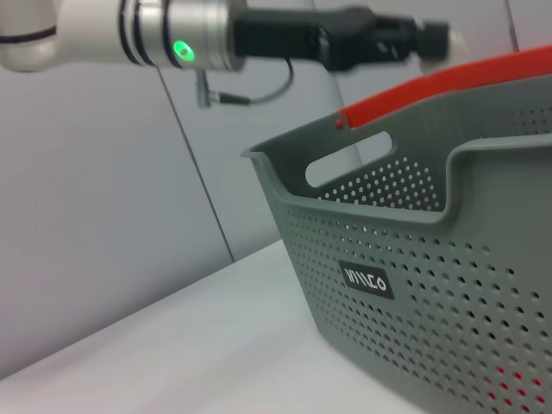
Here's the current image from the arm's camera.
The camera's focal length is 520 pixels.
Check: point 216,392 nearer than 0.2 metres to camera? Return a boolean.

false

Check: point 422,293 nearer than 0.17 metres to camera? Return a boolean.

false

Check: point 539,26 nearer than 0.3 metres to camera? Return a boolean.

false

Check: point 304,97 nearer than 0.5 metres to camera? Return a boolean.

false

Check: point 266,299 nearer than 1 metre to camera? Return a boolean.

true

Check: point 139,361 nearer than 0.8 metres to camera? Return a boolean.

true

